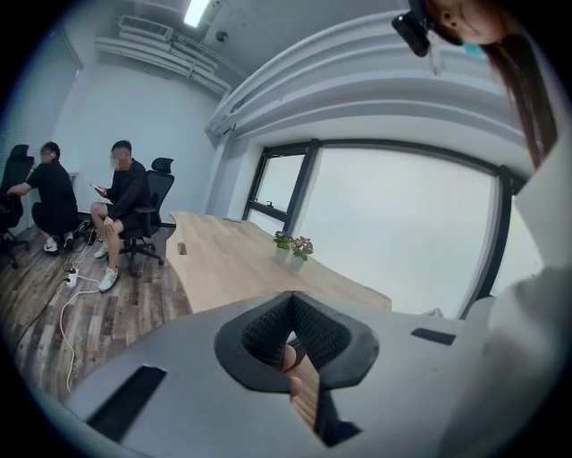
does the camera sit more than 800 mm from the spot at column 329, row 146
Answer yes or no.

Yes

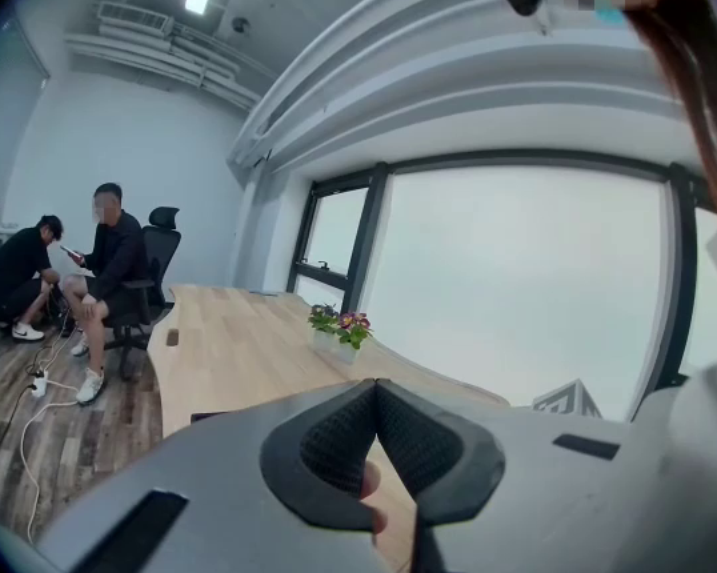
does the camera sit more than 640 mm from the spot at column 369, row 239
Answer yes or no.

Yes

